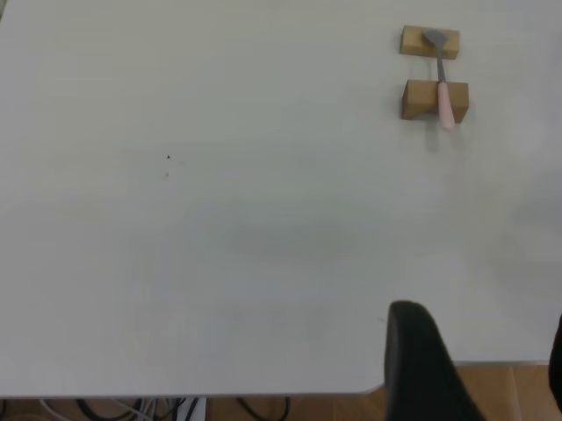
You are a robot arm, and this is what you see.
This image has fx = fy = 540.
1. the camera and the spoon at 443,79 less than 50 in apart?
yes
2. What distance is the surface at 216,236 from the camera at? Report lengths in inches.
20.1 in
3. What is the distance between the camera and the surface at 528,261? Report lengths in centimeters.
49.8 cm
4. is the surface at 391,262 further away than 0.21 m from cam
yes
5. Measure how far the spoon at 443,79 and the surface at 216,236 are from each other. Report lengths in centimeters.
29.4 cm
